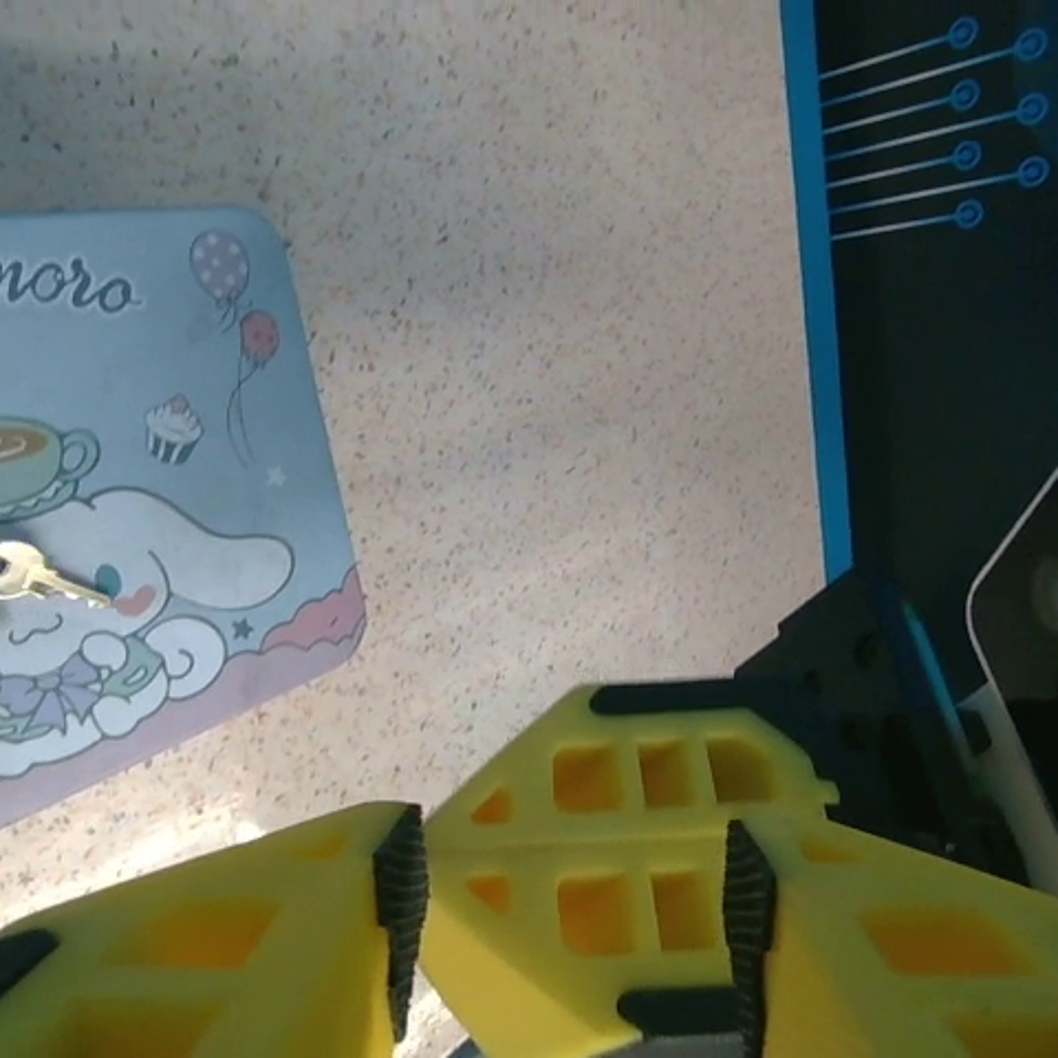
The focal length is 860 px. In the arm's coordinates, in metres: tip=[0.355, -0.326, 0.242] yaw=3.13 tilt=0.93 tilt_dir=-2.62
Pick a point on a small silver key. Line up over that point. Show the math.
Small silver key: at (20, 571)
Going straight down, the gripper lands at: (64, 654)
Gap right in the picture ≈ -0.008 m
Gap up in the picture ≈ 0.020 m
Picture right, in the arm's axes = (cos(yaw), sin(yaw)) = (cos(3.13), sin(3.13)) = (-1.000, 0.012)
Picture up, in the arm's axes = (-sin(yaw), cos(yaw)) = (-0.012, -1.000)
Move = gap right × picture right + gap up × picture up = -0.008 × (-1.000, 0.012) + 0.020 × (-0.012, -1.000) = (0.008, -0.020) m
Goal = tip + move = (0.355, -0.326) + (0.008, -0.020) = (0.363, -0.346) m
Distance to move = √(0.008² + (-0.020)²) = 0.022 m
Lined up before moving (within 0.02 m)? 0.022 ≥ 0.02, so no
